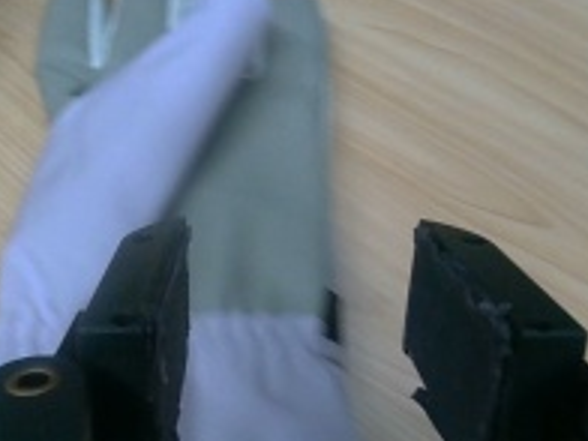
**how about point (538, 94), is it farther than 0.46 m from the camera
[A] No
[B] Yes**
A

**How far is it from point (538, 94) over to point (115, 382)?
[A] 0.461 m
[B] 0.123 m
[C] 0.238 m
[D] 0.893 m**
C

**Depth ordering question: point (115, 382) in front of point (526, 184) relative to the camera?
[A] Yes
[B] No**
A

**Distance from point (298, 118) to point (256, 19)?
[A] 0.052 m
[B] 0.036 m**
B

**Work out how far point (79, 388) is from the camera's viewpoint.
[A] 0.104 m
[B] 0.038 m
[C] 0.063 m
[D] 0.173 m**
C

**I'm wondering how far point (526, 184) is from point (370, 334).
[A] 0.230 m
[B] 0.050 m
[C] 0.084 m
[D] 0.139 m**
C

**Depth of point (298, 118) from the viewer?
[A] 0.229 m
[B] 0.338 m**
A

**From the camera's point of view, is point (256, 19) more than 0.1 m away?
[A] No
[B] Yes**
B

